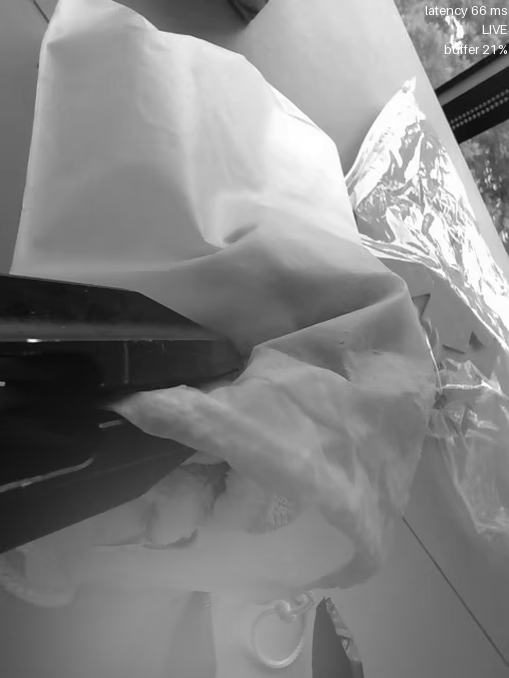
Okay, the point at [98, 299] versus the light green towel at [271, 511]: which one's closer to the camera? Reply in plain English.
Pretty sure it's the point at [98, 299].
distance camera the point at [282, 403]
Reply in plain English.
About 7.3 cm from the camera.
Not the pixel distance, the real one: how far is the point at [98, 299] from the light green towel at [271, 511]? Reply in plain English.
Estimated: 6.6 cm.
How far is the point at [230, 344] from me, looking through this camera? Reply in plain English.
Close to 8.3 cm.
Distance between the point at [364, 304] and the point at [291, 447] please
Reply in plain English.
Straight line: 5.1 cm.
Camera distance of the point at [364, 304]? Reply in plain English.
It's 10.5 cm away.
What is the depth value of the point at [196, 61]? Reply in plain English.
I'd say 14.7 cm.
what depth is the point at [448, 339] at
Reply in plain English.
Estimated at 30.6 cm.
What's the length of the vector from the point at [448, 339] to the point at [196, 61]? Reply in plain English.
Straight line: 24.8 cm.
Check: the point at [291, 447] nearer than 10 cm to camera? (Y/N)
Y
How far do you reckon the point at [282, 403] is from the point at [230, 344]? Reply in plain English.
Looks like 1.7 cm.
